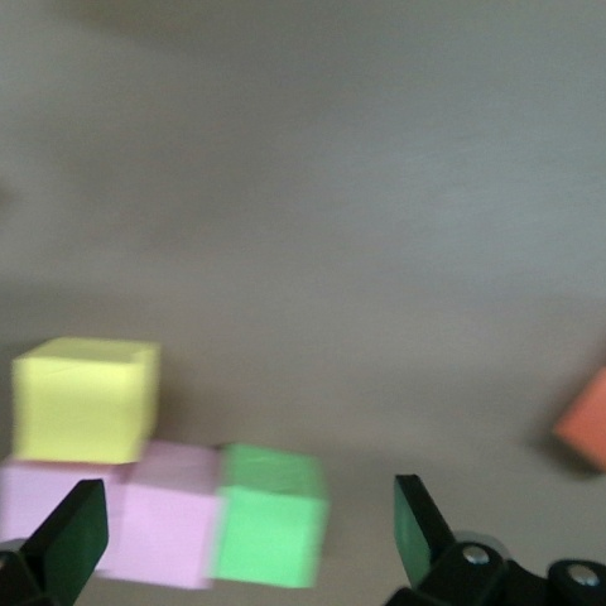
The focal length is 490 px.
Suppose the green block at pixel <272, 491> is dragged straight away from the purple block at pixel <171, 511>. Which way does it move in the camera's view, left or right?
1) left 2) right
=> 2)
Looking from the camera, on which side of the purple block at pixel <171, 511> would you find the green block at pixel <272, 491>, right or left?
1) left 2) right
=> 2)
